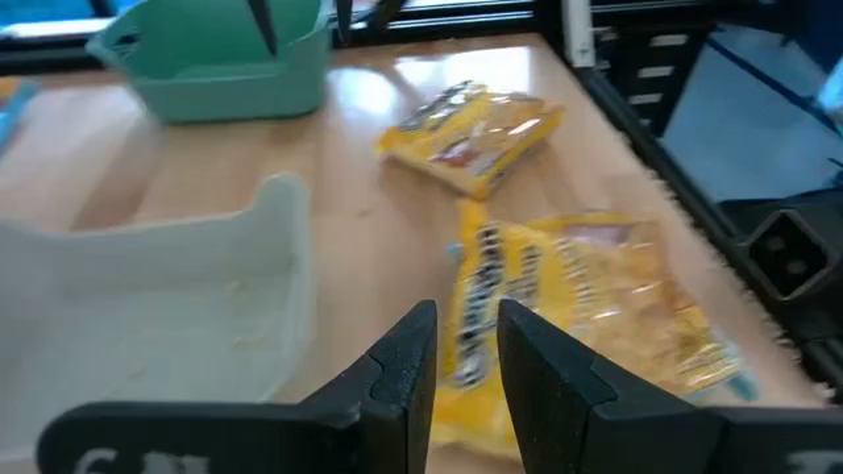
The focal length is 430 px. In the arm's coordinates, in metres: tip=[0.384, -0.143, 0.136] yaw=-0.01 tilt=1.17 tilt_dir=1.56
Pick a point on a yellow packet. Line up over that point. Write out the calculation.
Yellow packet: pixel (466, 136)
Where the gripper would land: below the picture
Gap right in the picture ≈ 0.023 m
Gap up in the picture ≈ 0.250 m
Picture right, in the arm's axes = (cos(yaw), sin(yaw)) = (cos(-0.01), sin(-0.01)) = (1.000, -0.010)
Picture up, in the arm's axes = (-sin(yaw), cos(yaw)) = (0.010, 1.000)
Move = gap right * picture right + gap up * picture up = 0.023 * (1.000, -0.010) + 0.250 * (0.010, 1.000) = (0.025, 0.250) m
Target = tip + move = (0.384, -0.143) + (0.025, 0.250) = (0.409, 0.107) m
Length of the move = sqrt(0.025^2 + 0.250^2) = 0.251 m
Lined up already (within 0.02 m)? 0.251 >= 0.02, so no
